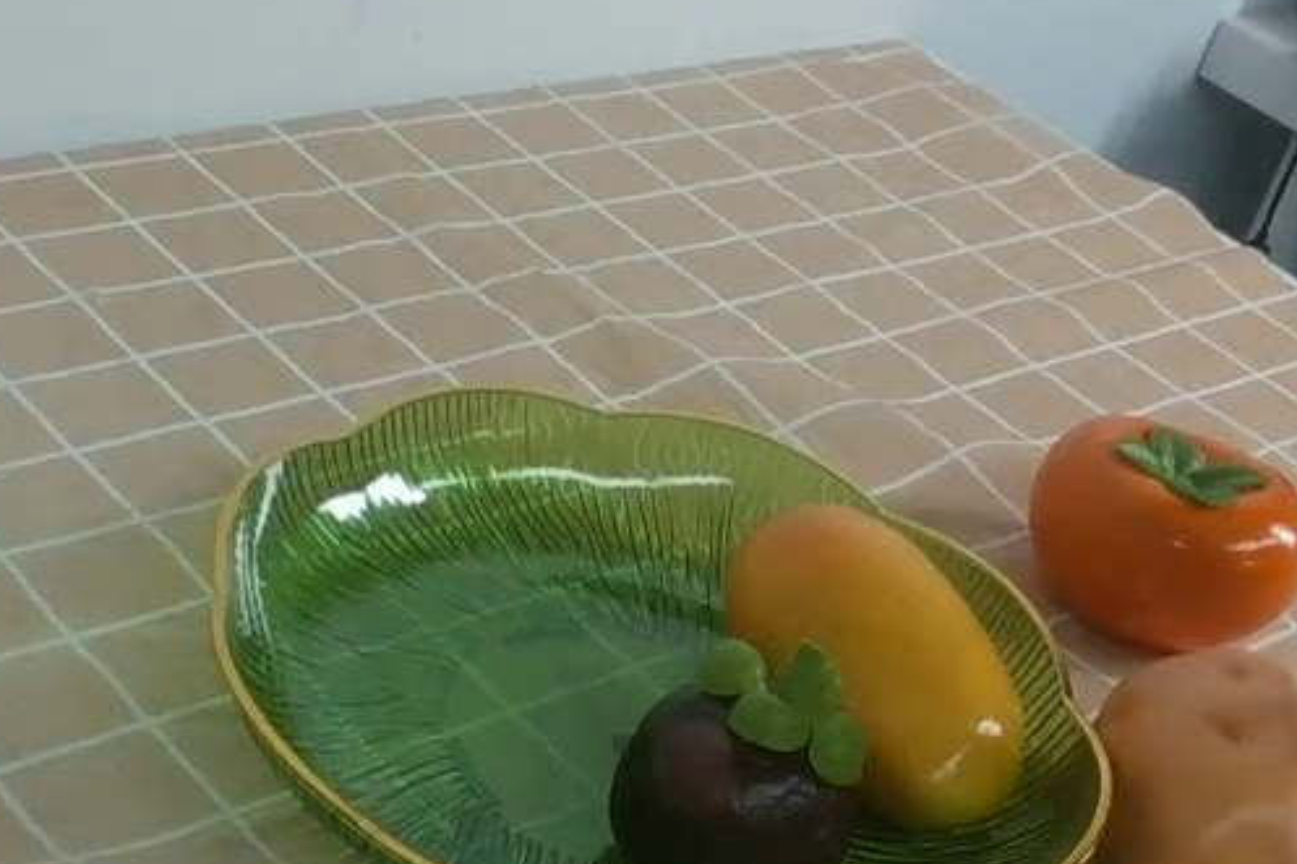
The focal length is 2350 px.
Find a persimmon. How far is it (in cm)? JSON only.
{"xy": [1170, 528], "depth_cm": 72.9}
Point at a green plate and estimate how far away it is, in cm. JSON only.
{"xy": [476, 554], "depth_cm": 72.2}
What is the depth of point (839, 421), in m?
0.87
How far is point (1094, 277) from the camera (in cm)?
102.6
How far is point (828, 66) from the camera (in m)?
1.17
